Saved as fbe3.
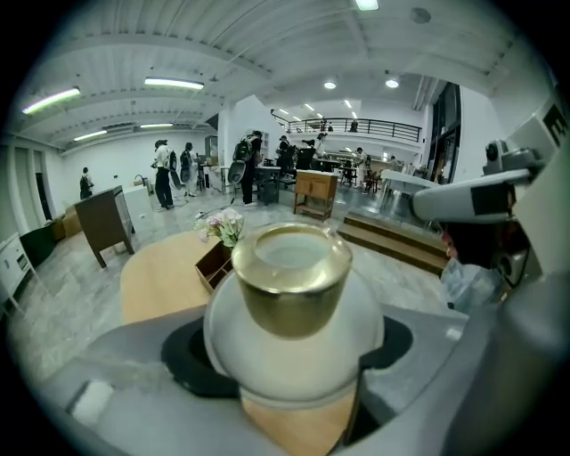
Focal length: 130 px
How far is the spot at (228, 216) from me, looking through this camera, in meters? 0.40 m
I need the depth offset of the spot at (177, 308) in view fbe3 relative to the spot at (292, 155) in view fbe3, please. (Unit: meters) -2.65 m
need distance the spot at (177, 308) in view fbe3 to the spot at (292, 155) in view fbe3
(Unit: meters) 3.36 m
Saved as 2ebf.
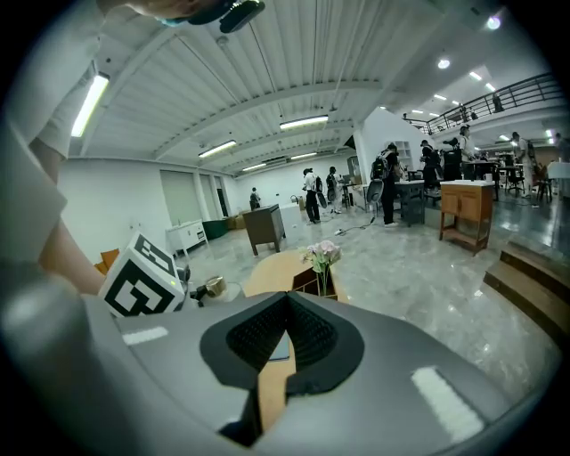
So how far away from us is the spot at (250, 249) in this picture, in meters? 2.55 m
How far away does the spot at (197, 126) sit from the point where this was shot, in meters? 2.13 m
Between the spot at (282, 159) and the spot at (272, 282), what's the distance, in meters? 4.88 m
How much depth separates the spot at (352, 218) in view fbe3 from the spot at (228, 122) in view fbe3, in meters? 1.06 m
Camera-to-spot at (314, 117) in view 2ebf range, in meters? 2.51 m
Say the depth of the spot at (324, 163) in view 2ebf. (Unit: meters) 4.87 m
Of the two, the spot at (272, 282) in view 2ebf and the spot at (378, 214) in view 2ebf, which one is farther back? the spot at (378, 214) in view 2ebf
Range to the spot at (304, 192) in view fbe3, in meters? 2.06 m
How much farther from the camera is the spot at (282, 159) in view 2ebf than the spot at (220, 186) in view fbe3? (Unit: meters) 1.18 m
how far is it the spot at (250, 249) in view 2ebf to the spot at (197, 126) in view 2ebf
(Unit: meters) 2.84 m
